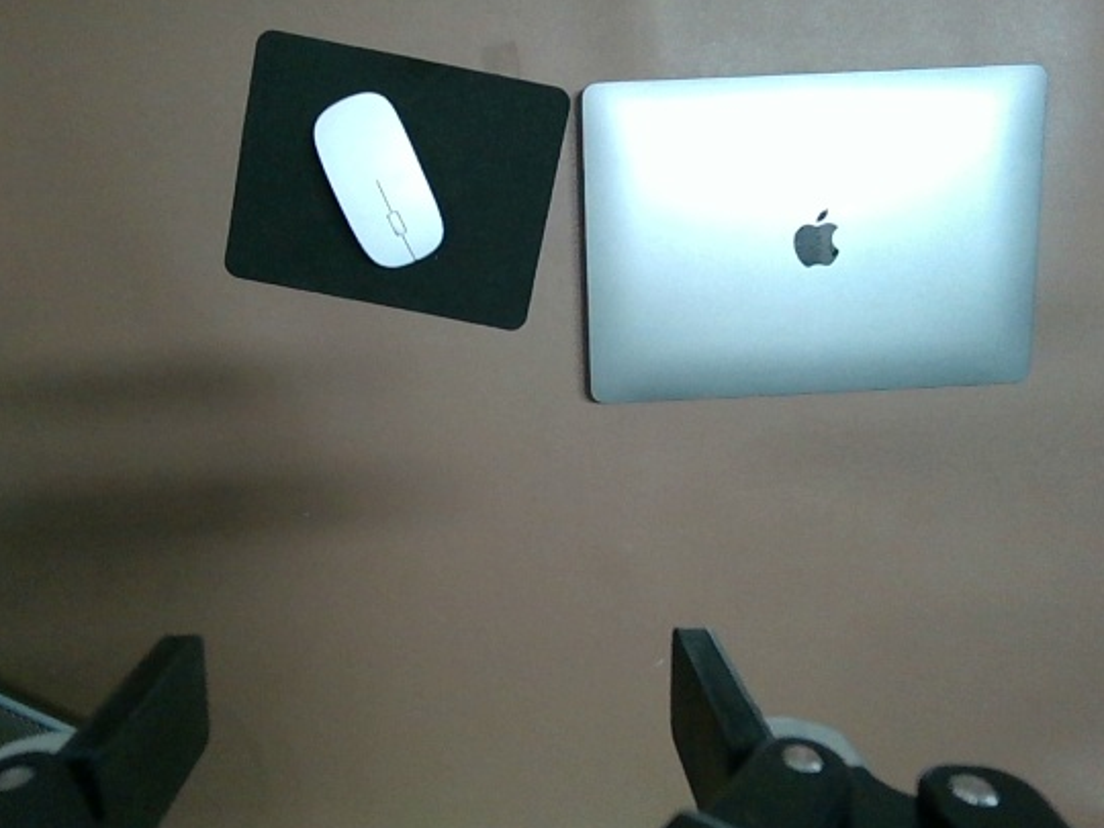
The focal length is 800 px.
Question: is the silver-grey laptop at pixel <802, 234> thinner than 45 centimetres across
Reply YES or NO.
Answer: YES

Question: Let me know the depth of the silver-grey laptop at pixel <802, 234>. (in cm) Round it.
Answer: 52 centimetres

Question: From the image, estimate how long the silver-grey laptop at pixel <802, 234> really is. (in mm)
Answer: 303 millimetres

